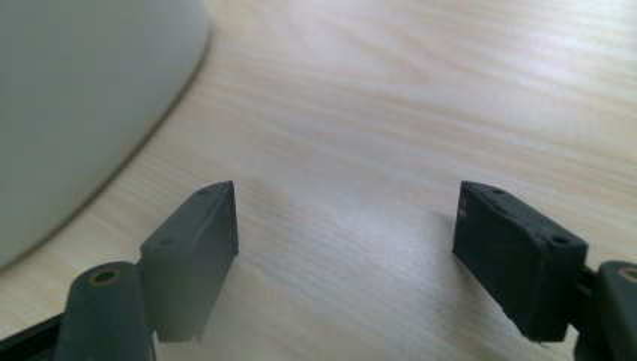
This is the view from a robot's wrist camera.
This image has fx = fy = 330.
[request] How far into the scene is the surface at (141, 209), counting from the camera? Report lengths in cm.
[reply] 13.4 cm
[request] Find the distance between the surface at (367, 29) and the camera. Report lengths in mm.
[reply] 166 mm
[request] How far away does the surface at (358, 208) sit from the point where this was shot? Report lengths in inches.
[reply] 4.8 in
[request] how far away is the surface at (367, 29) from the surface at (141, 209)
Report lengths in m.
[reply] 0.137 m
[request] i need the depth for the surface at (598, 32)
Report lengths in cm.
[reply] 14.8 cm
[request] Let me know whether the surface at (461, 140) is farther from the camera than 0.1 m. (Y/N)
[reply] Y
